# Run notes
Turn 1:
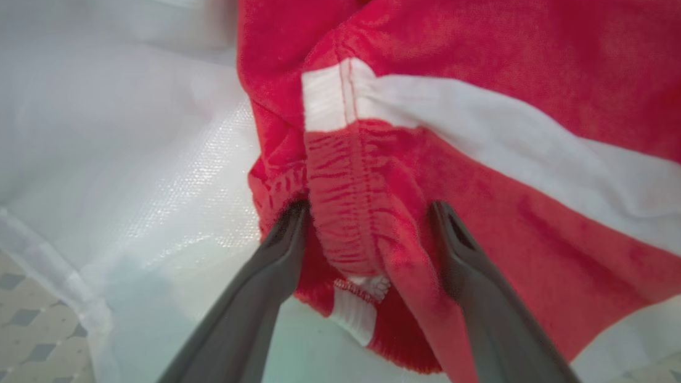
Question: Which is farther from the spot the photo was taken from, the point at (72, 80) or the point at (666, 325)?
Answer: the point at (666, 325)

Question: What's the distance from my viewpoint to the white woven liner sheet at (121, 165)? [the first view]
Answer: roughly 11.2 cm

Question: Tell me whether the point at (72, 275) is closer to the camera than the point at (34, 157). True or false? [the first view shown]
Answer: false

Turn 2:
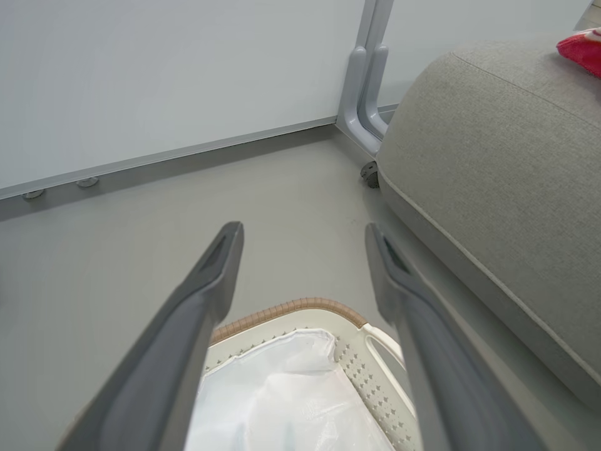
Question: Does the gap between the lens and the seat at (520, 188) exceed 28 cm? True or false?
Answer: true

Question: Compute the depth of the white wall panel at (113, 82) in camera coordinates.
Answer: roughly 44.5 cm

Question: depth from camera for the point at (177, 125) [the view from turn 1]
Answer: roughly 11.9 cm

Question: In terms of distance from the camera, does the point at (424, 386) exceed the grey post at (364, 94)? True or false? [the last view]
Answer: false

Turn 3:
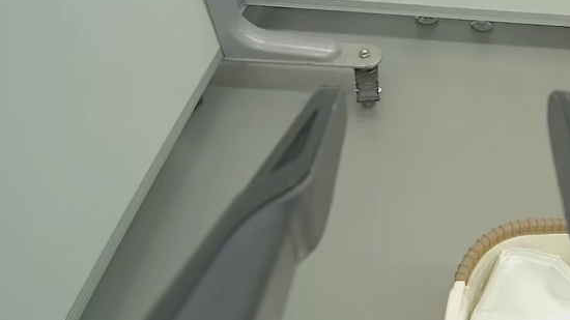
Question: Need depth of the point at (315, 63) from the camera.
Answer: roughly 68.5 cm

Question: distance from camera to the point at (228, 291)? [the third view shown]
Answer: roughly 7.3 cm

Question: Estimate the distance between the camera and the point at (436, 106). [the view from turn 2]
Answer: roughly 42.5 cm

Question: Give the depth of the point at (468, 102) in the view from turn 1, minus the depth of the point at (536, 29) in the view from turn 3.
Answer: -66.0 cm

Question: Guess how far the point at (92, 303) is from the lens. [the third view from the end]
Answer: roughly 11.8 cm

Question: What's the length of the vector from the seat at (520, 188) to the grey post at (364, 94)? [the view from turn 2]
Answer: roughly 48.4 cm

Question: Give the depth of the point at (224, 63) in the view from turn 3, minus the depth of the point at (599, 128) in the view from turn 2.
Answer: 51.1 cm

